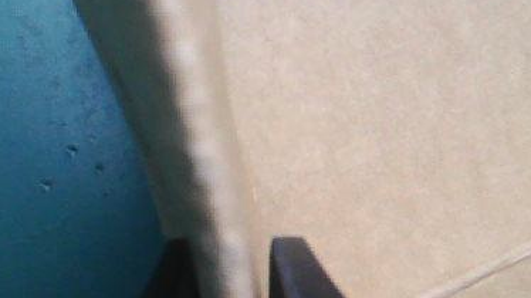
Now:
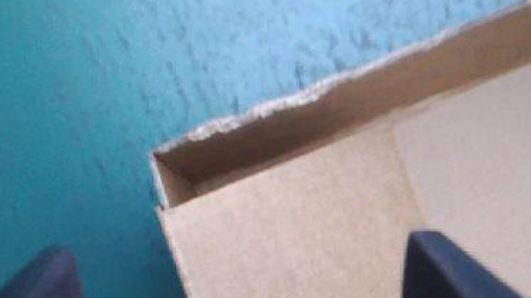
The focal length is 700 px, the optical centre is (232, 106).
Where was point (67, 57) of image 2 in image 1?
out of view
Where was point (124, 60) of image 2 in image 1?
out of view
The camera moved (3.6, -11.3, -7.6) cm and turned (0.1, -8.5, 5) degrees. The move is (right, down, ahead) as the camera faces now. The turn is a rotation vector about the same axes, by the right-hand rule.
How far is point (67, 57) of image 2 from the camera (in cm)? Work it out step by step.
Match in image 1: out of view, so can't triangulate
Depth ~ 32.4 cm
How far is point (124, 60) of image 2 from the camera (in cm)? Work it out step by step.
Match in image 1: out of view, so can't triangulate
Depth ~ 32.4 cm
